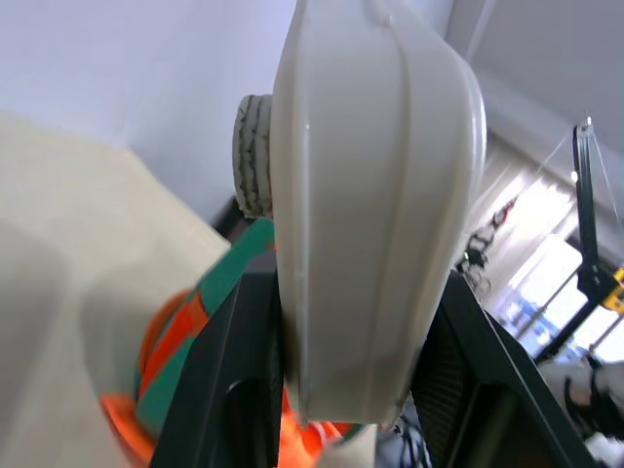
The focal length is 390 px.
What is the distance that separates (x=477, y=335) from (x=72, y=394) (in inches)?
9.70

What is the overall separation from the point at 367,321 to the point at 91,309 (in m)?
0.29

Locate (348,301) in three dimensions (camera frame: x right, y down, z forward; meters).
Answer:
(0.006, 0.011, 0.061)

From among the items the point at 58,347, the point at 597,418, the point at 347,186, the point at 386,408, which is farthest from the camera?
the point at 597,418

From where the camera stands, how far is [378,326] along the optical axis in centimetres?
6.3

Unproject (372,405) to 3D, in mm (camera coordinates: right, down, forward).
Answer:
(12, 35, 78)

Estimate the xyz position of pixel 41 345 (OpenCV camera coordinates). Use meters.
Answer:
(-0.166, 0.068, 0.233)

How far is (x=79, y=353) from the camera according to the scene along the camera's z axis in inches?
9.80

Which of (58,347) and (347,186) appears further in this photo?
(58,347)

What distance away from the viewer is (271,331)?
6.2 centimetres

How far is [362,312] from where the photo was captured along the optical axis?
2.44 inches

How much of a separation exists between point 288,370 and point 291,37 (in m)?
0.06

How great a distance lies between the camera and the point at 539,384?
0.192 ft

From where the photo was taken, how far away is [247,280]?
73mm

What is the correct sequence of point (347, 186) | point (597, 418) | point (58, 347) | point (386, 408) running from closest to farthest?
point (347, 186) → point (386, 408) → point (58, 347) → point (597, 418)

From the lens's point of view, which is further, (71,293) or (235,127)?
(71,293)

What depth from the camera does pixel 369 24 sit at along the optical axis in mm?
67

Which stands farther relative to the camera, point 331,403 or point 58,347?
point 58,347

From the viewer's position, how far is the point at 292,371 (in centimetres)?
7.2

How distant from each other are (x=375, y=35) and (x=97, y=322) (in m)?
0.29

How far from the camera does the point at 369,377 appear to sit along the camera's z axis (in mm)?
72
